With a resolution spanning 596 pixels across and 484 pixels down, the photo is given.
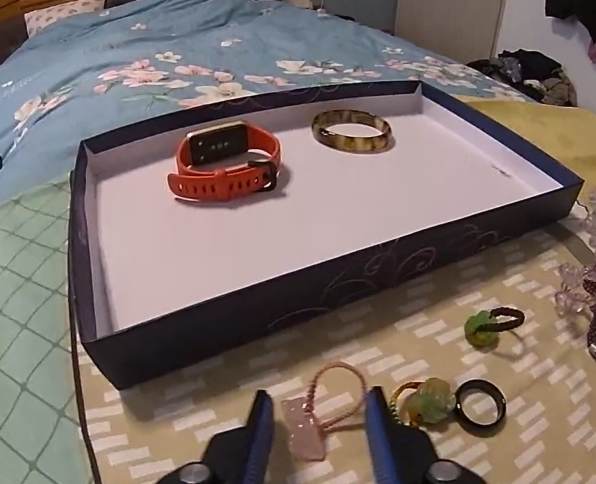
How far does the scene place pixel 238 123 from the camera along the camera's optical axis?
250mm

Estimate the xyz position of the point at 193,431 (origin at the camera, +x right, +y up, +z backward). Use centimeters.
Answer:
(-3.8, -6.6, -12.1)

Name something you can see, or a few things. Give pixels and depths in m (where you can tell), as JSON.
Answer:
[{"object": "tortoiseshell bangle", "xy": [353, 132]}, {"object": "black ring", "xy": [481, 400]}, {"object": "dark blue box tray", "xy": [314, 281], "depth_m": 0.144}, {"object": "green charm ring", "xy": [427, 400]}, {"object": "pink charm hair tie", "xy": [308, 424]}, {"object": "orange watch", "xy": [223, 165]}]

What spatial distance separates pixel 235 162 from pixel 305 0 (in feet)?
7.762

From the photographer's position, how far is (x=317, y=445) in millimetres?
118

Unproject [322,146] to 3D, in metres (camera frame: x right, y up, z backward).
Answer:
(0.017, 0.071, -0.278)

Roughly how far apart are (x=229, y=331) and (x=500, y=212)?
0.465ft

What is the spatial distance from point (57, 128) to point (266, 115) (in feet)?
1.199

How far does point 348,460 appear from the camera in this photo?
0.113m

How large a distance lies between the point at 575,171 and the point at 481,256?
0.201m

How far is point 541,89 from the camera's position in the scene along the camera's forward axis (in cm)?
132.1

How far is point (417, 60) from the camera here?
903 mm

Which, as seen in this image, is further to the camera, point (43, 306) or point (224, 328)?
point (43, 306)

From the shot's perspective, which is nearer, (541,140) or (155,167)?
(155,167)

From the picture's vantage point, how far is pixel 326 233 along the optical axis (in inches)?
7.93

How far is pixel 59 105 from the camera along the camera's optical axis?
531mm

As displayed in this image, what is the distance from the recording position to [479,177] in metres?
0.258

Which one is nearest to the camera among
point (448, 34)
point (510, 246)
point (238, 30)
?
point (510, 246)
